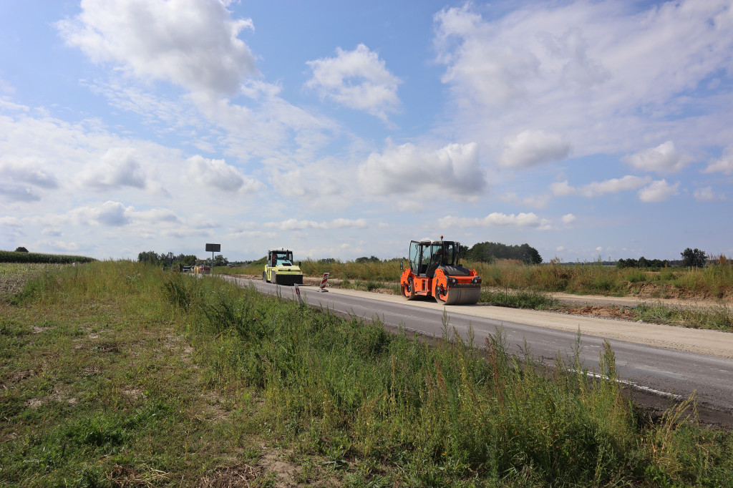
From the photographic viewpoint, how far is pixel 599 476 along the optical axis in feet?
11.6

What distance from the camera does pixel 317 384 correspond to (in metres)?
5.31

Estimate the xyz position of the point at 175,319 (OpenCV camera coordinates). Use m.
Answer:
(-4.81, 1.91, 10.55)

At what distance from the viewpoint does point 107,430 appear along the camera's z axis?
4.37 meters

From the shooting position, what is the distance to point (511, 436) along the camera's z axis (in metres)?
3.88

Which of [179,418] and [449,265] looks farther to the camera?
[449,265]

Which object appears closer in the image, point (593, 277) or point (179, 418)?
point (179, 418)

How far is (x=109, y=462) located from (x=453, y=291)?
14.3 meters

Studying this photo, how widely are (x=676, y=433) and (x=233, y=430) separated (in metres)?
4.50

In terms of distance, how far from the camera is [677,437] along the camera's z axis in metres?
3.94

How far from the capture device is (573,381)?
5133 millimetres

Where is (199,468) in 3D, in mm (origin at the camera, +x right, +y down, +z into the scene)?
(-1506, 2022, 3768)

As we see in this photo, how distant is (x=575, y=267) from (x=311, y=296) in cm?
1442

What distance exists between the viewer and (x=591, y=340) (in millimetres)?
9492

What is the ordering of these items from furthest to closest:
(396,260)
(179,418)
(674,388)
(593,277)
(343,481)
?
(396,260)
(593,277)
(674,388)
(179,418)
(343,481)

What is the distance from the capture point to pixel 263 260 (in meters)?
64.9

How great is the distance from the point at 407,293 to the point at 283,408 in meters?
16.0

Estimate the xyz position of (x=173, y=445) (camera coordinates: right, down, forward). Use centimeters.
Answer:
(-192, 201, 417)

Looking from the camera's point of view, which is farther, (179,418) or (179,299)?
(179,299)

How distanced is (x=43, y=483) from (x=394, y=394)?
11.1ft

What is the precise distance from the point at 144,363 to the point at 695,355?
32.8ft

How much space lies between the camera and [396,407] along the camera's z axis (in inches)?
185

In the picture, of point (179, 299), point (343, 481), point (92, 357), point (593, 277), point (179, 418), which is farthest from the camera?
point (593, 277)
